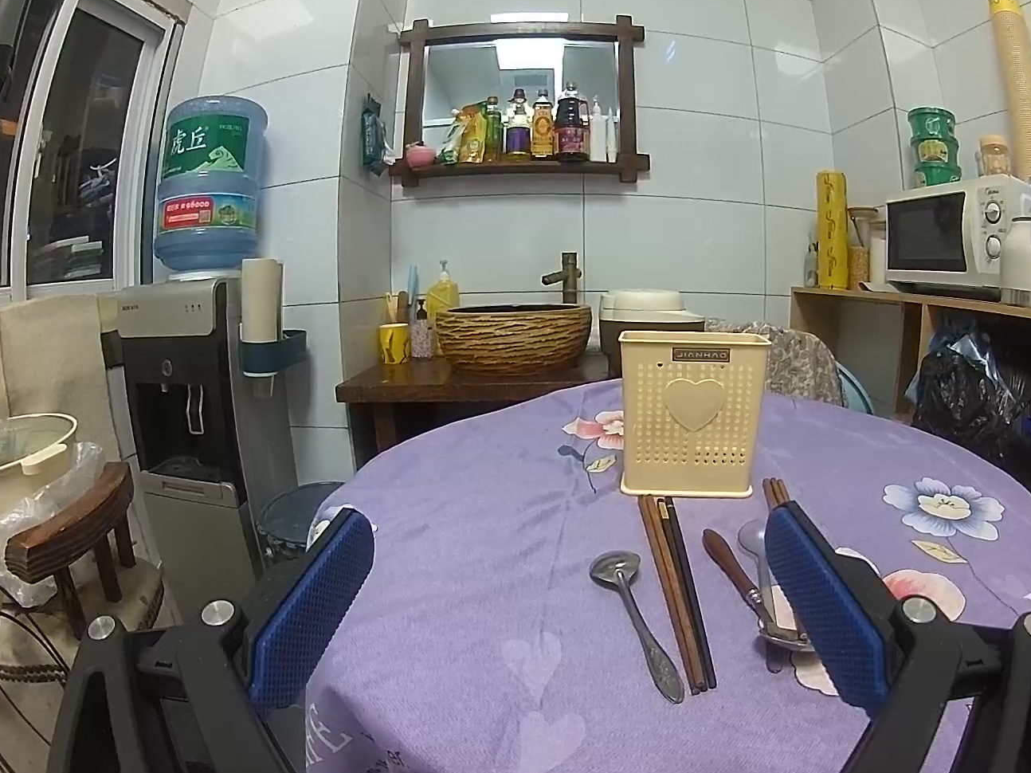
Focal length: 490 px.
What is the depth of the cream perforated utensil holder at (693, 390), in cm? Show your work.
Physical size ≈ 12.9 cm
Opposite edges: (624, 412), (759, 416)
Size in the image = sqrt((759 - 624)^2 + (416 - 412)^2) = 135 px
Distance = focal length * physical size / size in the image = 490 * 12.9 / 135 = 46.8 cm
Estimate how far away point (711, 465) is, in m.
0.452
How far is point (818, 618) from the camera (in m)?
0.077
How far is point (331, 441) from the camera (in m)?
1.083
